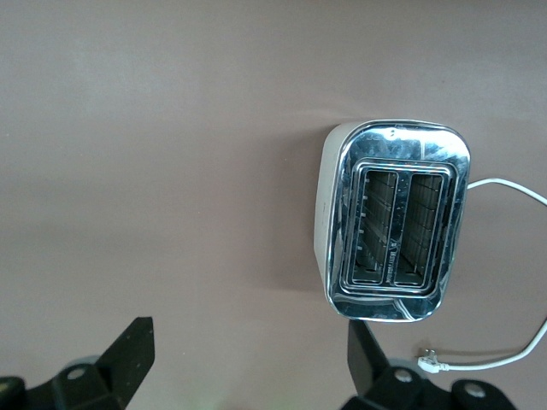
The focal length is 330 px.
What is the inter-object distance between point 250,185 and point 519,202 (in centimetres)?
46.1

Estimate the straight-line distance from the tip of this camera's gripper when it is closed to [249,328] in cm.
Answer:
49.5

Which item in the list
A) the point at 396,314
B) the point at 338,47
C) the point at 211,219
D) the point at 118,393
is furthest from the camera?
the point at 211,219

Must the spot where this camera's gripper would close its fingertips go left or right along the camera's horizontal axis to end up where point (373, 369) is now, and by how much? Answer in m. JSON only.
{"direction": "right", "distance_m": 0.044}

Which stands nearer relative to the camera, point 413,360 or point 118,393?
point 118,393

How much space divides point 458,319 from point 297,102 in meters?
0.498

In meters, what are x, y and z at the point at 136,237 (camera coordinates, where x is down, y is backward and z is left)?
(0.056, -0.586, 0.248)

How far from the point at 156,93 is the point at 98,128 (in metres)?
0.115

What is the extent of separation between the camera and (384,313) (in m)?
0.413

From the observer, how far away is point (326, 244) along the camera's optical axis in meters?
0.405

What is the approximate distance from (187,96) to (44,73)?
0.230m

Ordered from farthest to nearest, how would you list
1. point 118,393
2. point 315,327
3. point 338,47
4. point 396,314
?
point 315,327
point 338,47
point 396,314
point 118,393

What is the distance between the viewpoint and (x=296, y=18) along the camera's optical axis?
0.501m

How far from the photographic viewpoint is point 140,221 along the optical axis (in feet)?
1.899

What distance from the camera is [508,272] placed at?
59.3cm

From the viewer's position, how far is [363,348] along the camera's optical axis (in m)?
0.121

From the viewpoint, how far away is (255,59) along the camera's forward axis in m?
0.515

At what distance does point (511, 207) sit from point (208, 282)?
0.549 m

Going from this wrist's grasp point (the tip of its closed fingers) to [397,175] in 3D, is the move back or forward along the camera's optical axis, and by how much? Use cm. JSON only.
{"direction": "forward", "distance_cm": 20.9}

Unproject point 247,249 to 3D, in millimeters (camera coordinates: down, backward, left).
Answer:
(77, -589, 50)

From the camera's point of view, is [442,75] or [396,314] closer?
[396,314]

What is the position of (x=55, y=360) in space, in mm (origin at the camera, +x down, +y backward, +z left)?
(305, -647, 434)

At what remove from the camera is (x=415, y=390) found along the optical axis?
9.7 cm

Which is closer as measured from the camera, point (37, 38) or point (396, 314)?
point (396, 314)

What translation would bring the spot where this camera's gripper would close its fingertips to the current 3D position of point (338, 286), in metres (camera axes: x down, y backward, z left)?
(0.041, -0.250, -0.089)

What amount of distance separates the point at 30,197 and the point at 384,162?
23.05 inches

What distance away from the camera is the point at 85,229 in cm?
58.3
